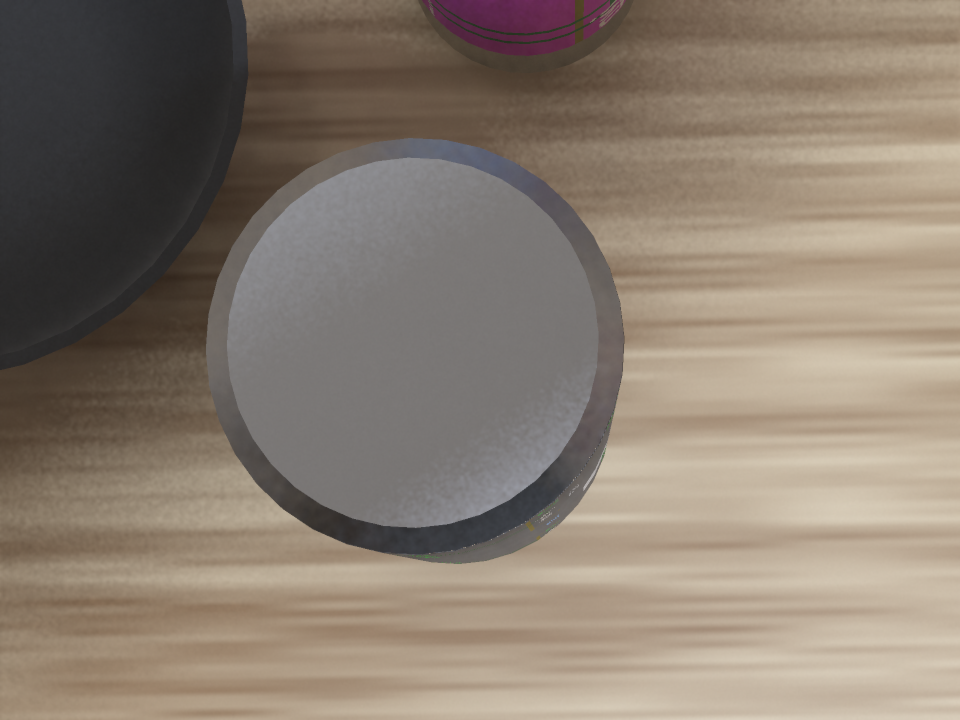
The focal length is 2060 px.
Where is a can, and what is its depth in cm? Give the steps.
Location: (418, 351)
Opposite edges: (212, 301), (618, 391)
Span in the image = √((618 − 212)² + (391 − 301)²) = 416 px
Actual span ≈ 6.5 cm
Distance from the camera = focal length × actual span ÷ span in the image = 2060 × 6.5 ÷ 416 = 32.2 cm
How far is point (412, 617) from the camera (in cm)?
43.7
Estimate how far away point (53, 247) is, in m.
0.44
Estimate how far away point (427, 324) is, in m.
0.32
